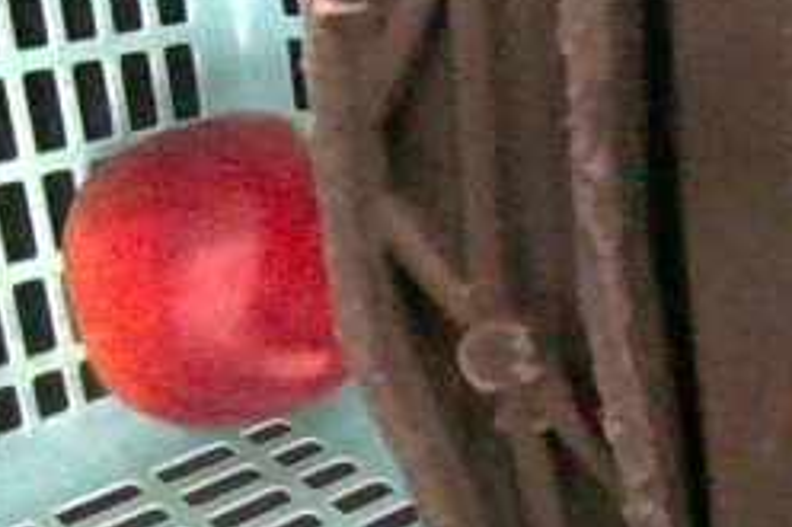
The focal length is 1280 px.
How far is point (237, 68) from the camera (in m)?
0.348
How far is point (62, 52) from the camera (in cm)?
31.7
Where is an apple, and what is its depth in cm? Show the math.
Location: (205, 273)
Edges: (173, 130), (222, 426)
Span in the image = √((222 - 173)² + (426 - 130)²) = 300 px
Real span ≈ 7.7 cm
Depth = focal length × real span / span in the image = 1280 × 7.7 / 300 = 32.9 cm
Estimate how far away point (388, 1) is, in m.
0.067
